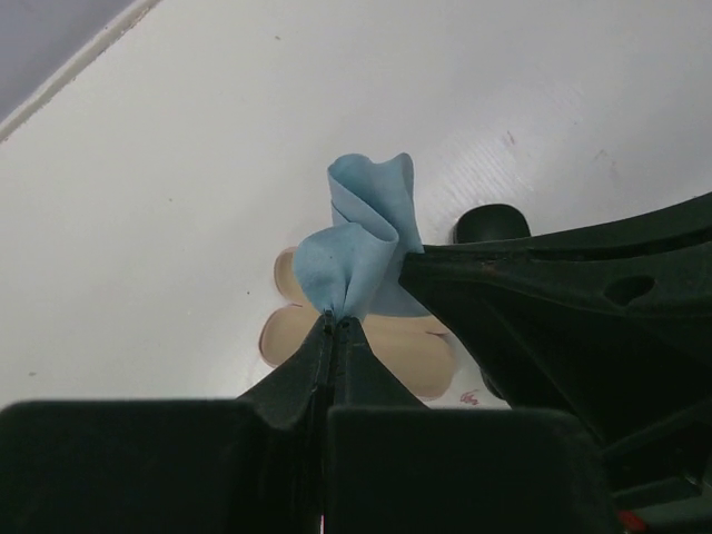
From this vantage point, how far off is the surface at (213,94) in cm? A rough figure will do. Say it as you would aloud.
Forty-one centimetres.
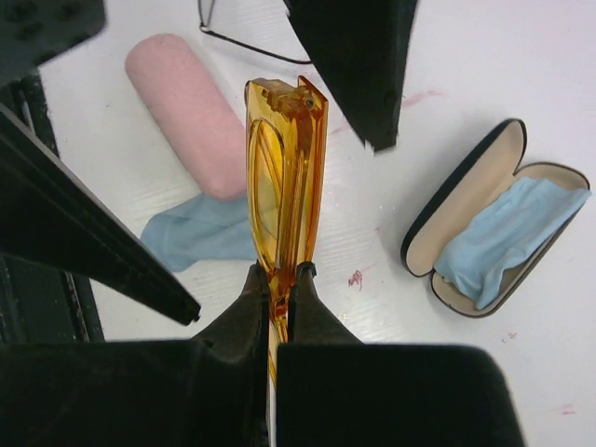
From this vantage point, how far off is the surface at (136,152) in cm? A rough figure will do. Say it as you would aloud.
Thirty-four centimetres.
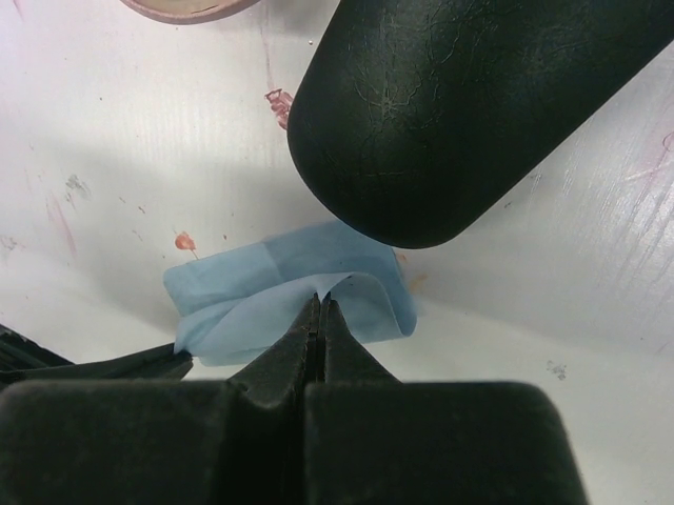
From this vantage point, how far off is the surface at (98,352) in cm? A rough figure will do. Say it as you would aloud.
Thirty centimetres.
